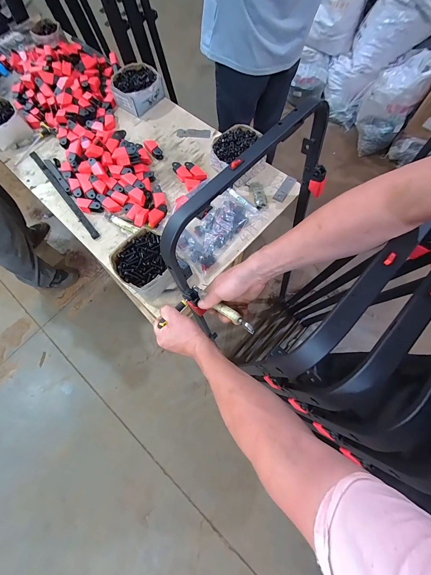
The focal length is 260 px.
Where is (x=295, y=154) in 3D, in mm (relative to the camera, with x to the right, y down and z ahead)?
(503, -857, 1663)

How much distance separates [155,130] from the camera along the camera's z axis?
89.2 centimetres

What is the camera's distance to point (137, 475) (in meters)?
1.167

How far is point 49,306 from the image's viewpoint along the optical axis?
1.389m

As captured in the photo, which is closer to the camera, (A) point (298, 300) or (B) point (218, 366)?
(B) point (218, 366)

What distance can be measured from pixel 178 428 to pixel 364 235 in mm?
1221

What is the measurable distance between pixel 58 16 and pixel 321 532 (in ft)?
6.154

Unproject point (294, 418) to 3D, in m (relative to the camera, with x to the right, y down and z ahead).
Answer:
(0.107, 0.181, 0.373)

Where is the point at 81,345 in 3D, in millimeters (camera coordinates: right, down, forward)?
(-729, 309, 1340)

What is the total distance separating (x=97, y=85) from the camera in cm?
90.7

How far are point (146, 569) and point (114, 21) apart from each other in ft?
6.967

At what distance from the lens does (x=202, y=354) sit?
1.546 ft

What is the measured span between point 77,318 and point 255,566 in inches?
52.45

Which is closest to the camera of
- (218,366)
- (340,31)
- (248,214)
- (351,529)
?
(351,529)

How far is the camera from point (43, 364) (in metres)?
1.306

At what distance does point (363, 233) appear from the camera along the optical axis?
37.9 centimetres

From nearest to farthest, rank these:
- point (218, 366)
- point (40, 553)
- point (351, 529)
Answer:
point (351, 529) → point (218, 366) → point (40, 553)

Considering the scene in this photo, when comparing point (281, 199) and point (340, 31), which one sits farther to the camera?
point (340, 31)

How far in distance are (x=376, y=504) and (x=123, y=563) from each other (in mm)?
1374

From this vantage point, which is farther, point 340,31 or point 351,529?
point 340,31

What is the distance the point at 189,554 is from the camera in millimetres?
1092

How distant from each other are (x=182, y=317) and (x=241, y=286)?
14.0 cm

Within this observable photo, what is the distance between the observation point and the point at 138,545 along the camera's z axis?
3.613ft
